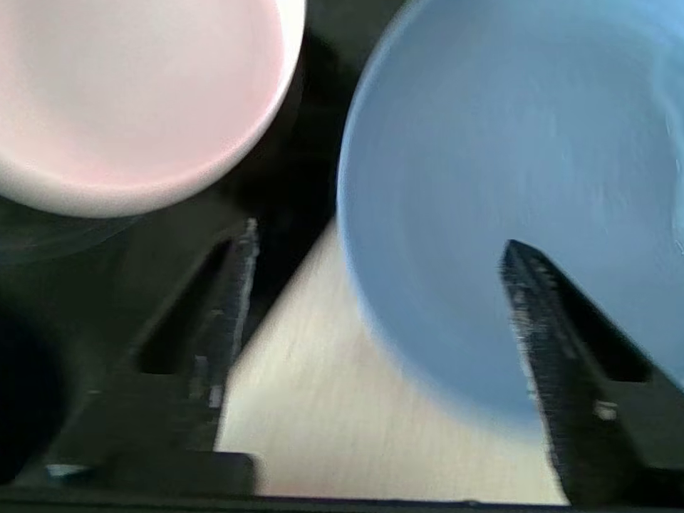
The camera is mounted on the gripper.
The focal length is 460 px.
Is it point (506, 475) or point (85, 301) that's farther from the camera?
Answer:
Point (506, 475)
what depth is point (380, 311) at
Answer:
Roughly 21.4 cm
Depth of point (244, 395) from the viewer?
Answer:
Roughly 23.5 cm
